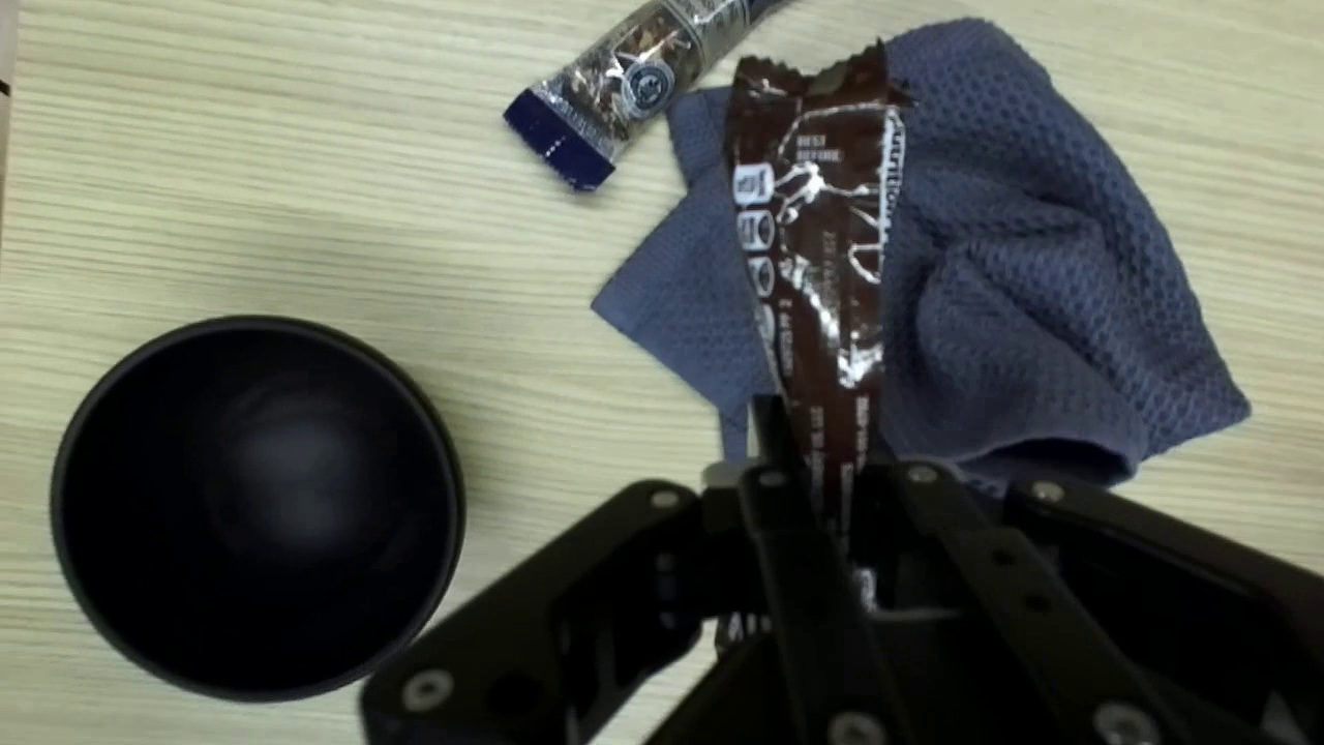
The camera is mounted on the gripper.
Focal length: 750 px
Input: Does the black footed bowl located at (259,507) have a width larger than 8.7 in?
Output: No
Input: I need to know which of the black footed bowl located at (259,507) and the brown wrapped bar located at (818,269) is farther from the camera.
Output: The black footed bowl, I'd say.
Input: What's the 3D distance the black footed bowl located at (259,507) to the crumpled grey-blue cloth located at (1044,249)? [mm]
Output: 291 mm
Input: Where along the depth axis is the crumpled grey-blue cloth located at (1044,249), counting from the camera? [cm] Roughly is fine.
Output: The depth is 25 cm.
